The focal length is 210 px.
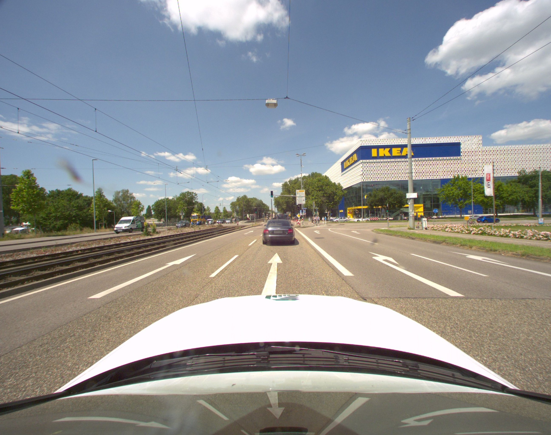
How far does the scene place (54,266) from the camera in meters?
7.66

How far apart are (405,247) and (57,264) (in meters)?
14.6

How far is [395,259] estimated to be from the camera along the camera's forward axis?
724cm

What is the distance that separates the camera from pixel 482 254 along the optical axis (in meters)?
8.11

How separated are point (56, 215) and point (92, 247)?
214 feet

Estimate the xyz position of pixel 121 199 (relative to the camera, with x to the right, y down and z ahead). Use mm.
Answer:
(-60456, -6496, 78759)

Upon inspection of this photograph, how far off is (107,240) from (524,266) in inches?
912

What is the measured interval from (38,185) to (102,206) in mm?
12364

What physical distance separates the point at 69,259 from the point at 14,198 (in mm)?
27659

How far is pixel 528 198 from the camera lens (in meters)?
64.8

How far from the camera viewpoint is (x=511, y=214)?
7214 centimetres

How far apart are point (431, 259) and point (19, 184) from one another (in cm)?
4090

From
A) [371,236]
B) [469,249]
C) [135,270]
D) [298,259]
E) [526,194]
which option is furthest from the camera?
[526,194]

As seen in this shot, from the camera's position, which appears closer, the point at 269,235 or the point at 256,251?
the point at 256,251

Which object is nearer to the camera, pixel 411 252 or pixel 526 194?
pixel 411 252

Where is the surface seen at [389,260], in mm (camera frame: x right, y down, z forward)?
(3745, 1475, 6989)

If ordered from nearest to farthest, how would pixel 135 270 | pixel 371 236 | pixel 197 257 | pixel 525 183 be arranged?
1. pixel 135 270
2. pixel 197 257
3. pixel 371 236
4. pixel 525 183

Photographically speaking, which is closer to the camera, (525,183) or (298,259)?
(298,259)

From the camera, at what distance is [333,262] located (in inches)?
268

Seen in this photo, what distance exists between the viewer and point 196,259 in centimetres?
763

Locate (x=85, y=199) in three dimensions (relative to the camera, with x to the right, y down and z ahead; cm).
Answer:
(-6148, -510, 6534)

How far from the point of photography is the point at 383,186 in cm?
6926

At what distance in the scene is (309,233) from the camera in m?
18.8
